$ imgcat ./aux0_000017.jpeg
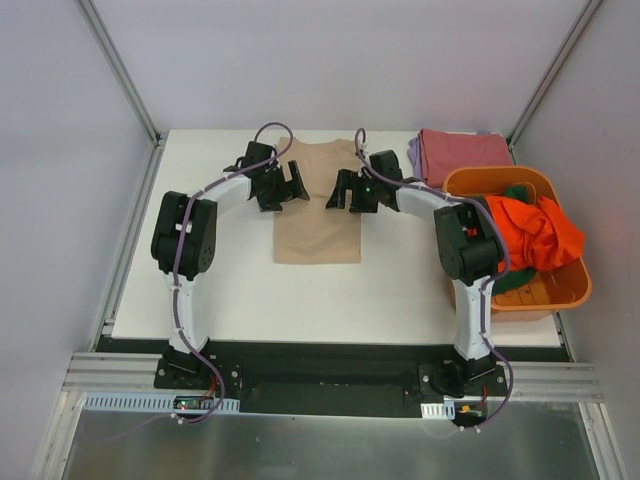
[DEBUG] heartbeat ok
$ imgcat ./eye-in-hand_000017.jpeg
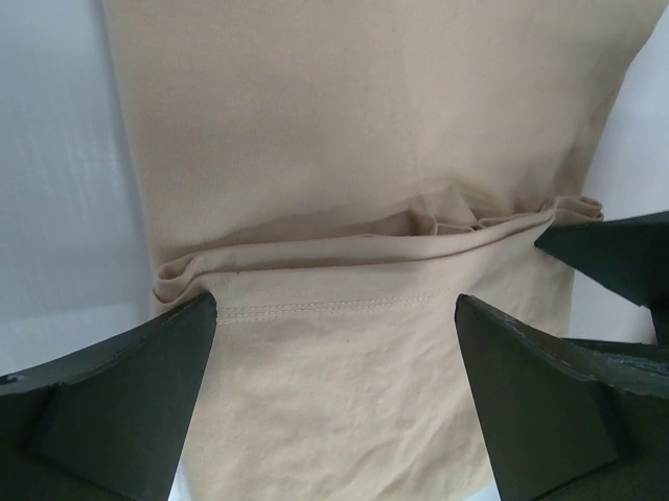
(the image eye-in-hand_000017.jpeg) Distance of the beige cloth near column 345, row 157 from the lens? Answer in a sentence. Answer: Judging by eye, the beige cloth near column 345, row 157 is 15.2 centimetres from the camera.
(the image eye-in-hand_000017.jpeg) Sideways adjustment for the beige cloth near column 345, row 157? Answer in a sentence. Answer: The left-right offset of the beige cloth near column 345, row 157 with respect to the end effector is 0.5 centimetres to the right.
